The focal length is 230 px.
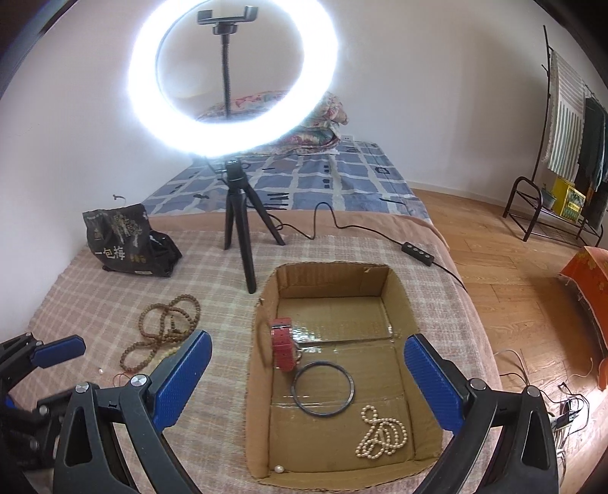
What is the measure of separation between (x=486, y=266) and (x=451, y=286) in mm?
819

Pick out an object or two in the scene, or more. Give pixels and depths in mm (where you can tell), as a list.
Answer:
- wooden floor [513, 296]
- black tripod [238, 224]: 339 mm
- pearl string [383, 436]
- shallow cardboard box [330, 279]: 326 mm
- red watch strap [283, 344]: 226 mm
- dark bangle [322, 389]

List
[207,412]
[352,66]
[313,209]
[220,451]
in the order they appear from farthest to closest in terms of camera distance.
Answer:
[352,66]
[313,209]
[207,412]
[220,451]

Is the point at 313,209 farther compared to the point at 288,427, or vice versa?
the point at 313,209

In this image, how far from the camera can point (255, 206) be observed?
37.1cm

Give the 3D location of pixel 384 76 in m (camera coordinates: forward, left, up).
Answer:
(1.056, -0.497, 1.179)

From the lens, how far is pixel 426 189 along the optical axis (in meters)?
1.53

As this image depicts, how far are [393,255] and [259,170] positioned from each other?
657mm

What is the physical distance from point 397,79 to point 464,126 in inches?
22.72

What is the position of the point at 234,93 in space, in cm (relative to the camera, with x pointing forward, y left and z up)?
(118.4, 46.9, 111.8)

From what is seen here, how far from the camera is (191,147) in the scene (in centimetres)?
25.6

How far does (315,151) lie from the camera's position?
40.05 inches

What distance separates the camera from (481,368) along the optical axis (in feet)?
0.76

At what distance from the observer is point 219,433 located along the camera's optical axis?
0.641 ft

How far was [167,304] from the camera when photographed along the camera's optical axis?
33.7cm

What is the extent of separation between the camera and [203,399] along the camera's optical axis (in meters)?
0.23

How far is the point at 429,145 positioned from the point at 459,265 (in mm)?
942

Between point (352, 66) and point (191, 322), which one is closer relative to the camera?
point (191, 322)
